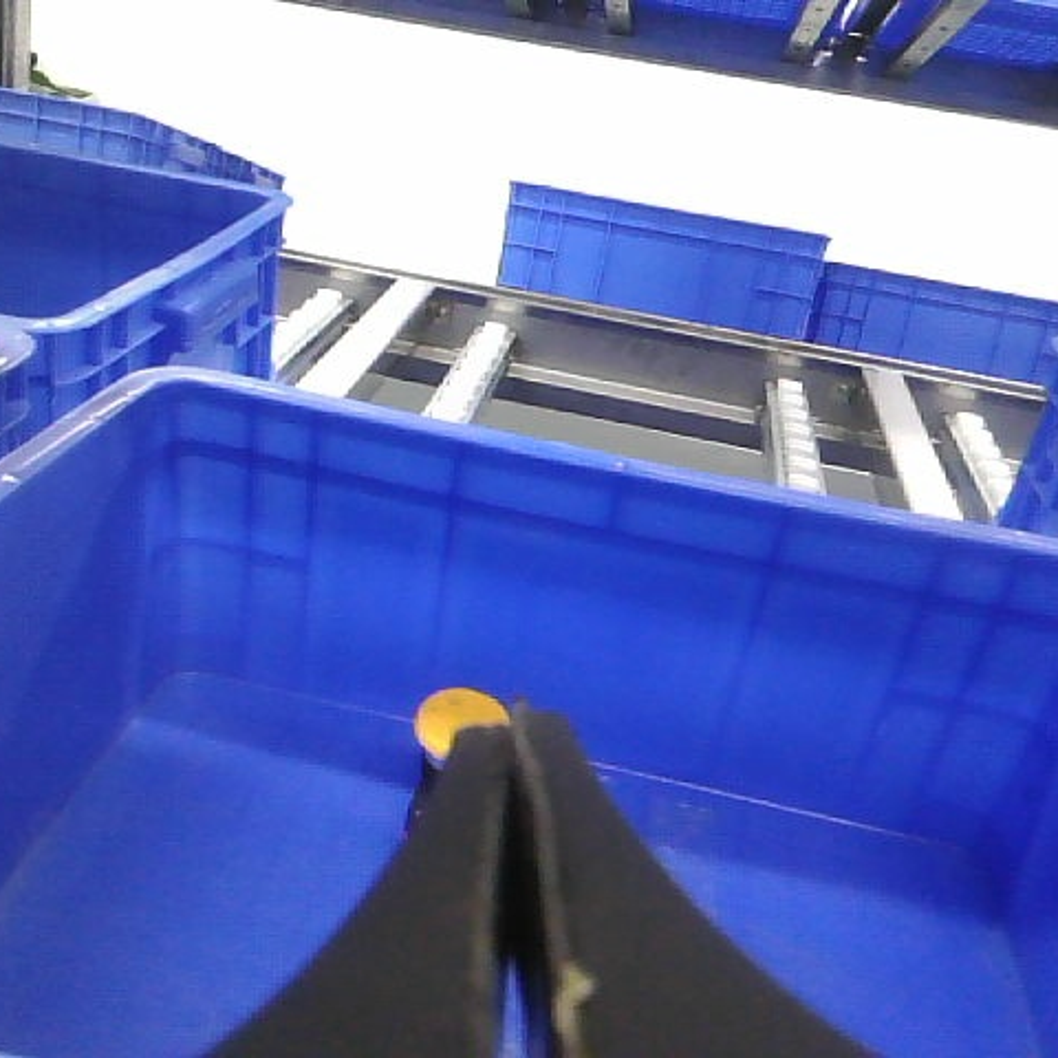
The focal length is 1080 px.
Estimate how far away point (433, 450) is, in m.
0.461
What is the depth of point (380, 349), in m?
0.945
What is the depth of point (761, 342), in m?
1.127
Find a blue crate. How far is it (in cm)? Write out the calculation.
Position in the image: (666, 263)
Edge pixels: (506, 234), (816, 288)
Apparent size = √((816 − 506)² + (288 − 234)²) = 315 px
Actual size ≈ 42.3 cm
Distance = focal length × actual size ÷ apparent size = 1080 × 42.3 ÷ 315 = 145.0 cm
